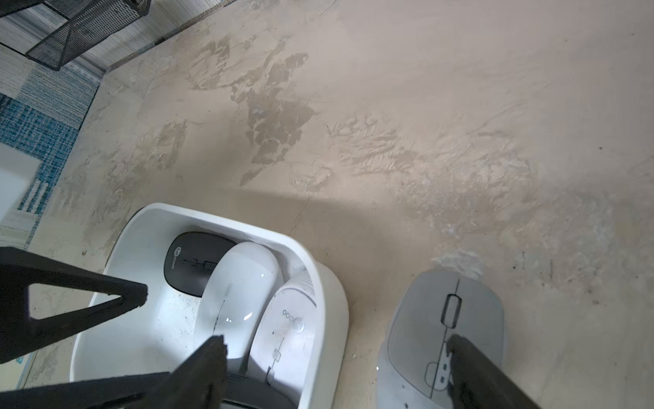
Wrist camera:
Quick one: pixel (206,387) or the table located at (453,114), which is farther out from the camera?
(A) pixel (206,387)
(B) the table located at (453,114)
B
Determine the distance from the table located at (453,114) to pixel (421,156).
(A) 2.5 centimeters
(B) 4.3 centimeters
B
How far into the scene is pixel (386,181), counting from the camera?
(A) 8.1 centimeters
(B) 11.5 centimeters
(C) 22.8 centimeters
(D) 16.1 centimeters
C
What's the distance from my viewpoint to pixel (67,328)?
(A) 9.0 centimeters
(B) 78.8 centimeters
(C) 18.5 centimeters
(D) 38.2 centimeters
C
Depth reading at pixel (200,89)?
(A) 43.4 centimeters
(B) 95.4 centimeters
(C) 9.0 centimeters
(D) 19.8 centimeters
A
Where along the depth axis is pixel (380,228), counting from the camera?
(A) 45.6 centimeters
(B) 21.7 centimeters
B
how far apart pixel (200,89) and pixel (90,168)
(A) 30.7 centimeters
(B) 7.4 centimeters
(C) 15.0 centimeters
A
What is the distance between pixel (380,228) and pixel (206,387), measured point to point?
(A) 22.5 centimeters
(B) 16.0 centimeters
B
